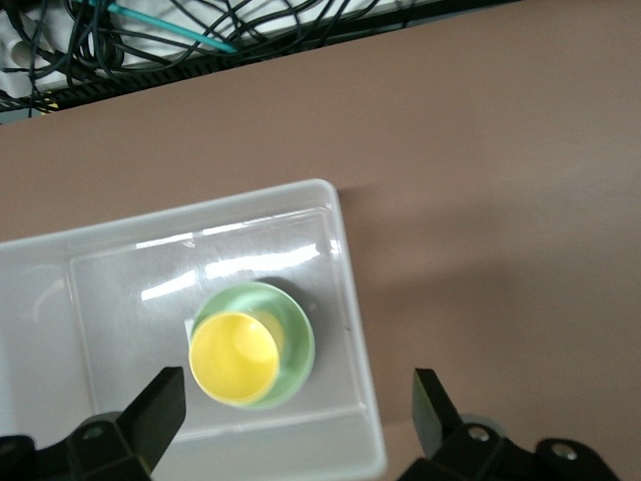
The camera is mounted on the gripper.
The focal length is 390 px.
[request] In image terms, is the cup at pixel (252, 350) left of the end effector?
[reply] yes
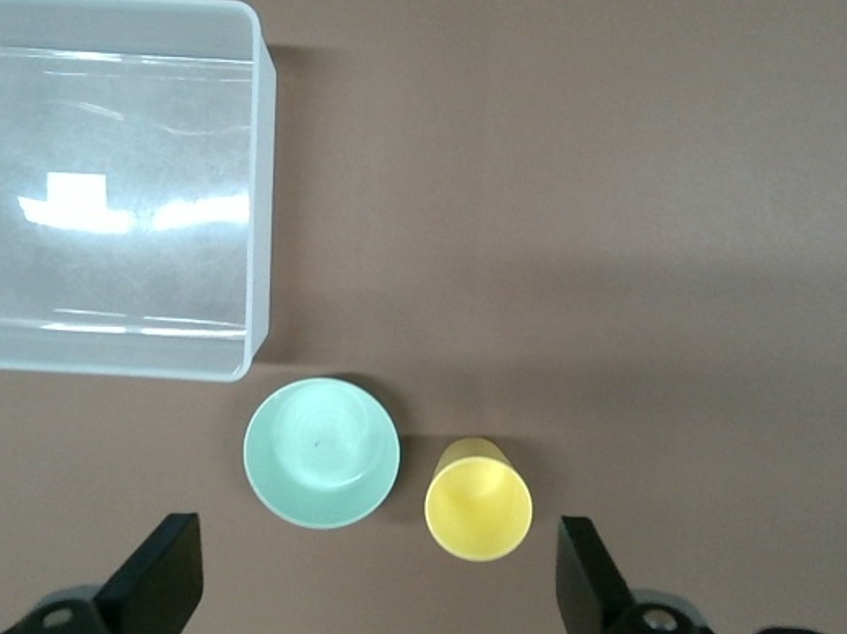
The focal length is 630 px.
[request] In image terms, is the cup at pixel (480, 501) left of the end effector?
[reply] no
